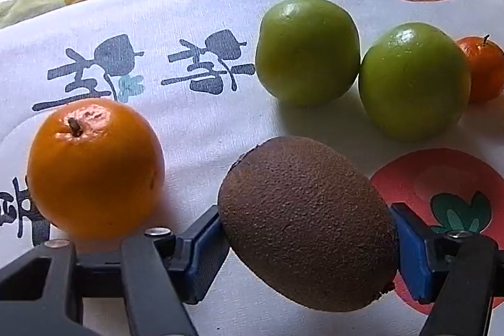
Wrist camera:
If the image were wrongly displayed as its mirror image, which way would one look from the green fruit seen at 415,78 to find the kiwi, left or right?
Right.
Which way would you flick the green fruit seen at 415,78, left or right from the camera's view, to shrink its gap to the kiwi?
Left.
Consider two claims. First: the kiwi is farther from the lens than the green fruit seen at 415,78. Second: the green fruit seen at 415,78 is farther from the lens than the kiwi. Which one is wrong, the second claim or the first claim?
The first claim.
Suppose a haze effect is added that grows stronger toward the top of the picture; which of the green fruit seen at 415,78 or the kiwi looks hazier?
The green fruit.
